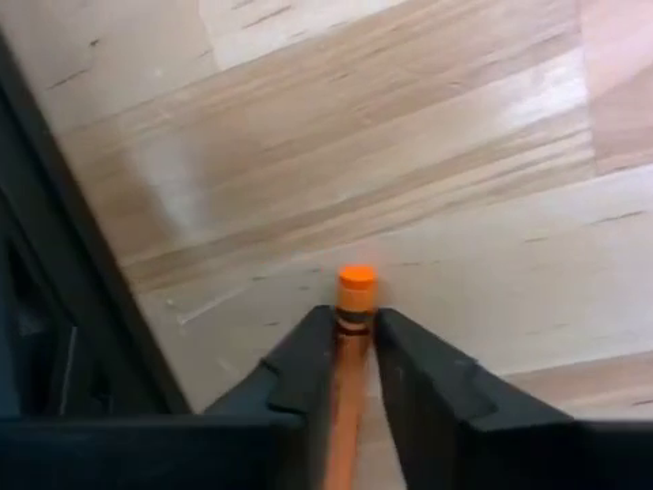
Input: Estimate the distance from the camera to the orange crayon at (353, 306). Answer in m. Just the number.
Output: 0.103
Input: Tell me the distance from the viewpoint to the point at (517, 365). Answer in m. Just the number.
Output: 0.106
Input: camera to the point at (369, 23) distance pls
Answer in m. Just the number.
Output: 0.085
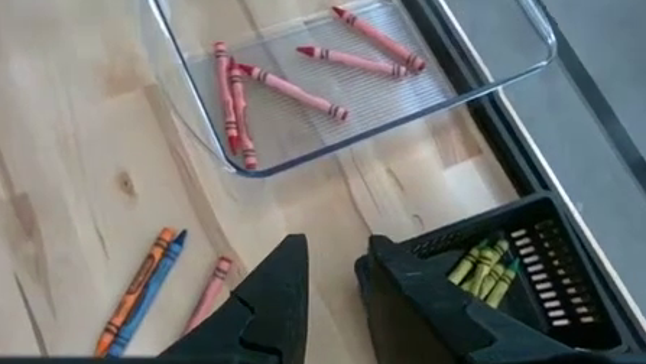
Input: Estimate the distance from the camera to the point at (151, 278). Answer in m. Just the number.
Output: 0.300
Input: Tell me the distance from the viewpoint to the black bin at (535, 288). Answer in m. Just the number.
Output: 0.356
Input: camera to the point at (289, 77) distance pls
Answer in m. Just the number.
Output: 0.373
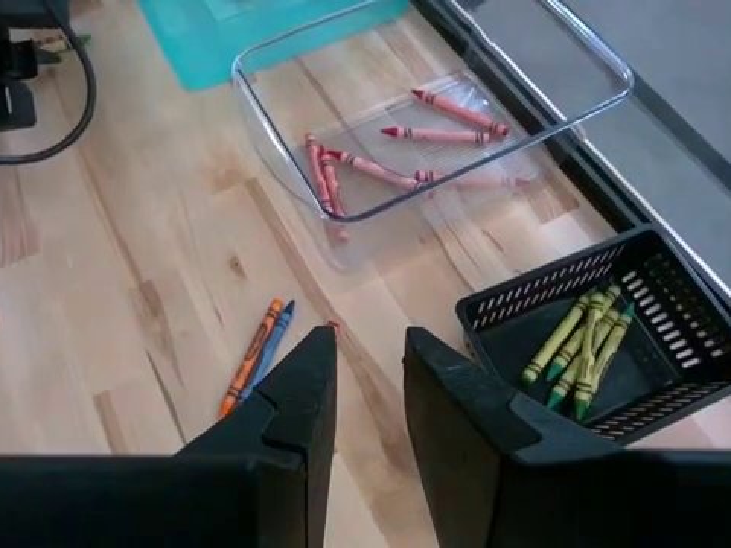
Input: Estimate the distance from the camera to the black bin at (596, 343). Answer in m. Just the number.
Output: 0.351
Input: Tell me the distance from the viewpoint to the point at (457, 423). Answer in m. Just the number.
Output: 0.076
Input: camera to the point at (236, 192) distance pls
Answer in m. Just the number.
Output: 0.398
